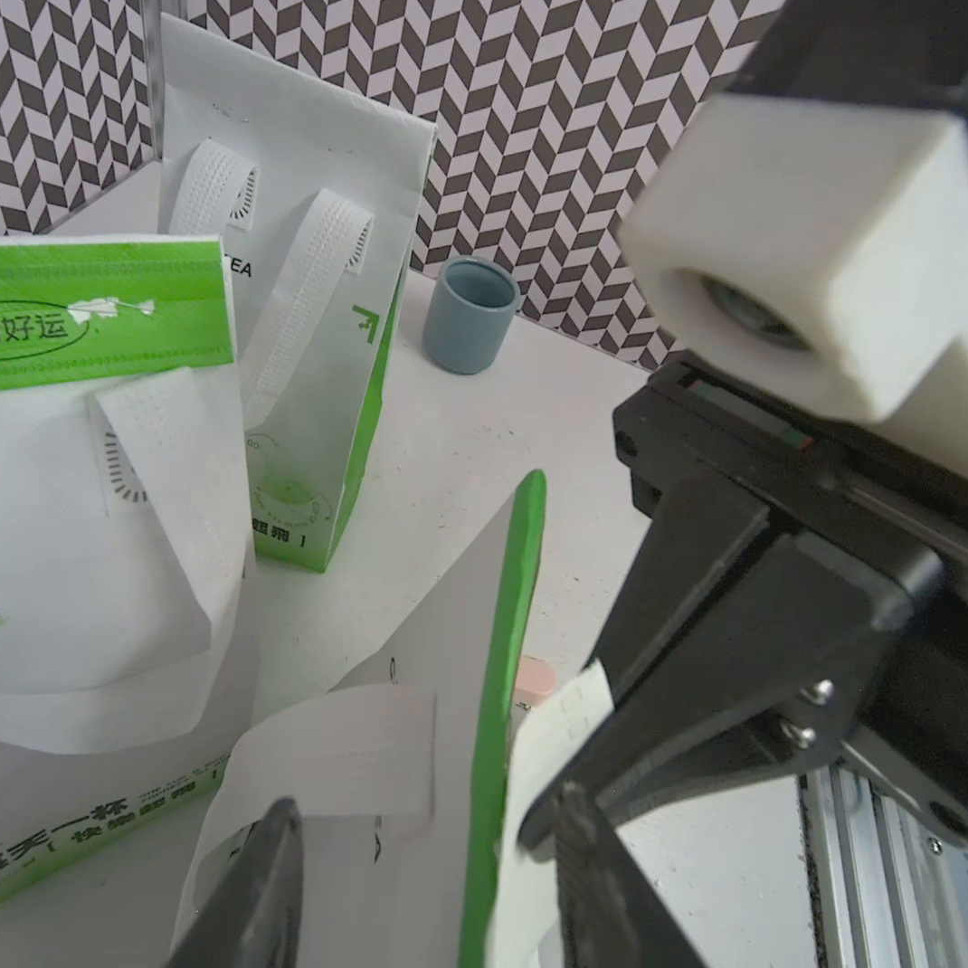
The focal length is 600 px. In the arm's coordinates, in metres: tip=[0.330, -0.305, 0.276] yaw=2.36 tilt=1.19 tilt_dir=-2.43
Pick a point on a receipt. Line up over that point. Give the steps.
Receipt: at (549, 742)
Spot straight below the gripper: (298, 957)
Gap right in the image ~ 0.026 m
Gap up in the image ~ 0.012 m
Image right, in the arm's axes = (cos(yaw), sin(yaw)) = (cos(2.36), sin(2.36)) = (-0.710, 0.704)
Image up, in the arm's axes = (-sin(yaw), cos(yaw)) = (-0.704, -0.710)
Move = gap right * image right + gap up * image up = 0.026 * (-0.710, 0.704) + 0.012 * (-0.704, -0.710) = (-0.027, 0.010) m
Goal = tip + move = (0.330, -0.305) + (-0.027, 0.010) = (0.303, -0.295) m
Length of the move = sqrt((-0.027)**2 + 0.010**2) = 0.029 m
Lined up already (within 0.02 m)? 0.029 >= 0.02, so no
